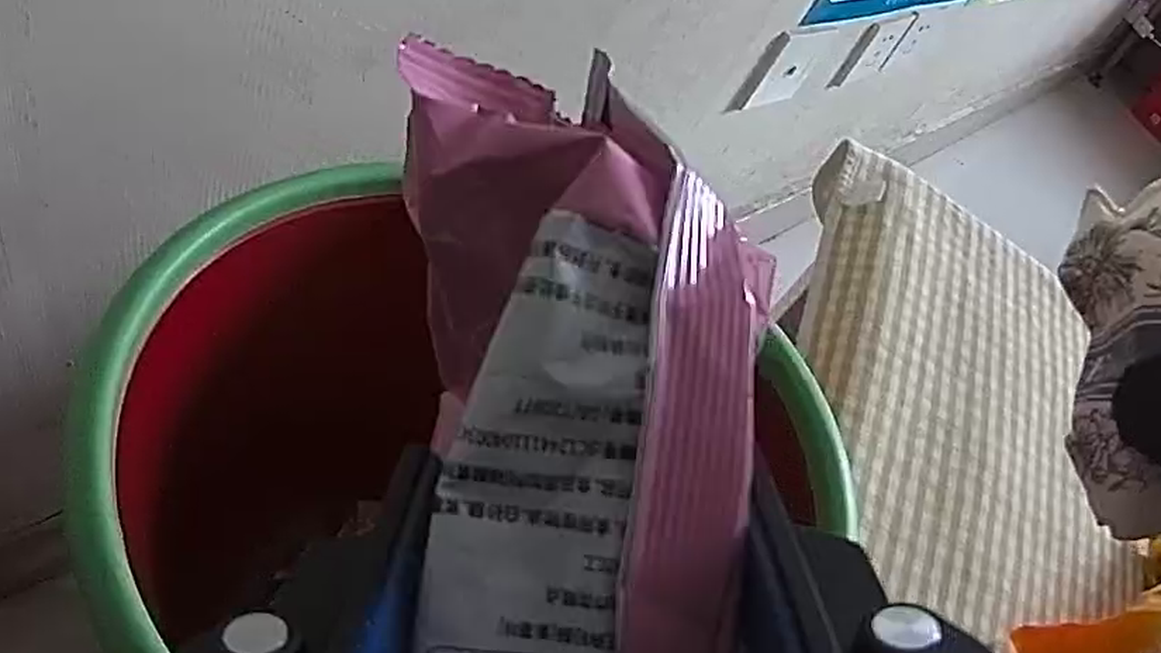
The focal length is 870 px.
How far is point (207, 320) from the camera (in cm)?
28.0
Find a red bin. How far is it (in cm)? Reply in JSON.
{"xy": [254, 382], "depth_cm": 34.1}
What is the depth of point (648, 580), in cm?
9.4
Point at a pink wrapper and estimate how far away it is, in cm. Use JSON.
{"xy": [591, 438], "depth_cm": 9.9}
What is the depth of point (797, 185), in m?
1.070
